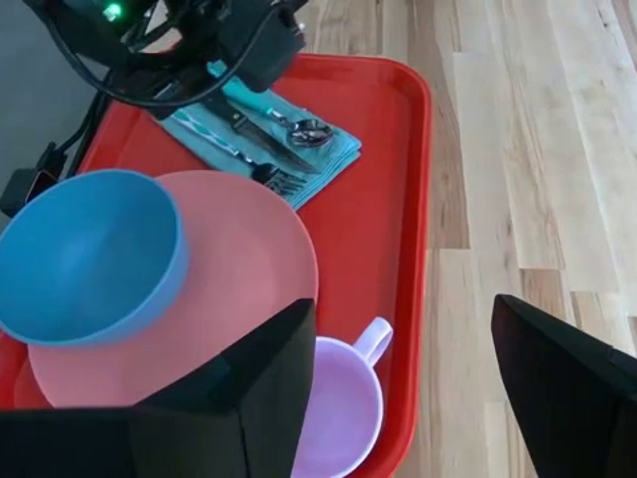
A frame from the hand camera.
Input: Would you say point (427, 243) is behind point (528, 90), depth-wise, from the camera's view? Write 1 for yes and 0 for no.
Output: 0
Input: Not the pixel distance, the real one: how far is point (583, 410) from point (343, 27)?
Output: 23in
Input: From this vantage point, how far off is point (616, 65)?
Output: Depth: 19in.
